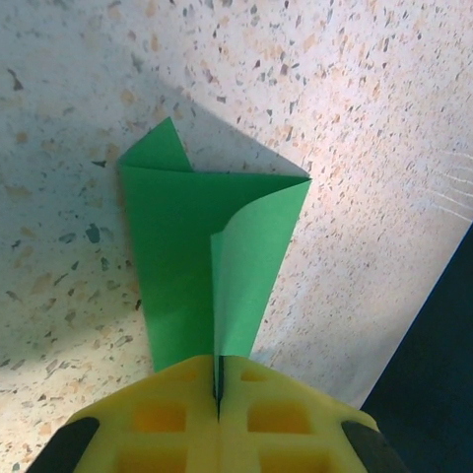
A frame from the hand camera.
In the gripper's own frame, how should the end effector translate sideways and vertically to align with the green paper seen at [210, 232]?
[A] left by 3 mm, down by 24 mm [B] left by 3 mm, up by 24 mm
B
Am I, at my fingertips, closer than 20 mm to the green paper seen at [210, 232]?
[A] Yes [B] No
B
